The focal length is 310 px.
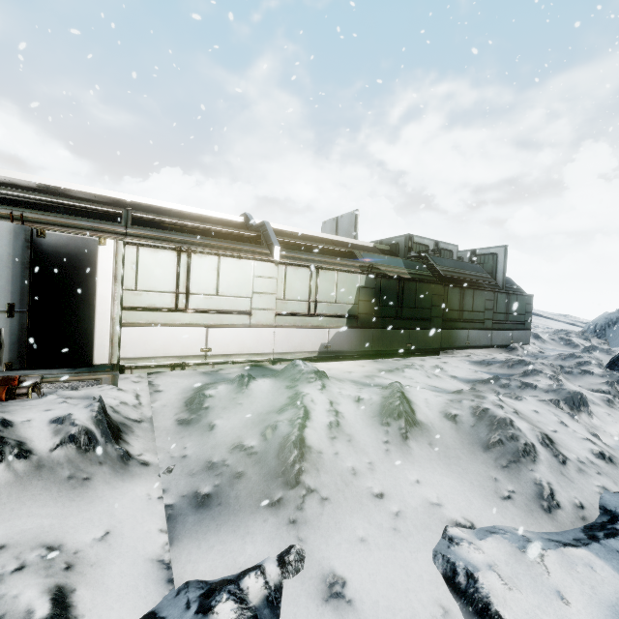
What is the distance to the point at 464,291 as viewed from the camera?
42.3 feet

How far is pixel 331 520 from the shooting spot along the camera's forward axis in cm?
351

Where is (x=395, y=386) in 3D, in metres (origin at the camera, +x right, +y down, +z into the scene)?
(1.74, 1.57, 6.30)

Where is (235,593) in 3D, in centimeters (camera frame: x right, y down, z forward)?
(-62, 238, 260)

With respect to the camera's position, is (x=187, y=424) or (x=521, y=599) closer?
(x=521, y=599)

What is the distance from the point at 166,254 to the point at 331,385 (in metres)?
4.70

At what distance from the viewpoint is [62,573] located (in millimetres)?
2580

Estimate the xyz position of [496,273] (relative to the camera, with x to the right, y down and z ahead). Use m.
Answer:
(9.25, -1.79, 15.29)

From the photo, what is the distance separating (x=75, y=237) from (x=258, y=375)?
4.80m

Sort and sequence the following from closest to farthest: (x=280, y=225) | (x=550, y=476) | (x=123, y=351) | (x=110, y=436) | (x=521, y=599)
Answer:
(x=521, y=599) → (x=110, y=436) → (x=550, y=476) → (x=123, y=351) → (x=280, y=225)

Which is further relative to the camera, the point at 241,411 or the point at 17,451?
the point at 241,411

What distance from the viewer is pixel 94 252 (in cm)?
650

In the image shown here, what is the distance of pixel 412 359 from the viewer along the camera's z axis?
11062 millimetres

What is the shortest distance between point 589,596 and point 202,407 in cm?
523

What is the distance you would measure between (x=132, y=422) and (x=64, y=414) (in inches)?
47.4

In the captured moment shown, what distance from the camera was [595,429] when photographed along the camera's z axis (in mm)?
7148

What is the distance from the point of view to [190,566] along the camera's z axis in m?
2.99

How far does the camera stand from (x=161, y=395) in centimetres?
607

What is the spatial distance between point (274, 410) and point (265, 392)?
0.68 m

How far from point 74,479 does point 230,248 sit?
6005 millimetres

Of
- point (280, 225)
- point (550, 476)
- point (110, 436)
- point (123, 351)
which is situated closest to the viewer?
point (110, 436)

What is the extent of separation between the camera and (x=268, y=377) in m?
6.46

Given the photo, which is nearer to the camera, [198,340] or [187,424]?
[187,424]
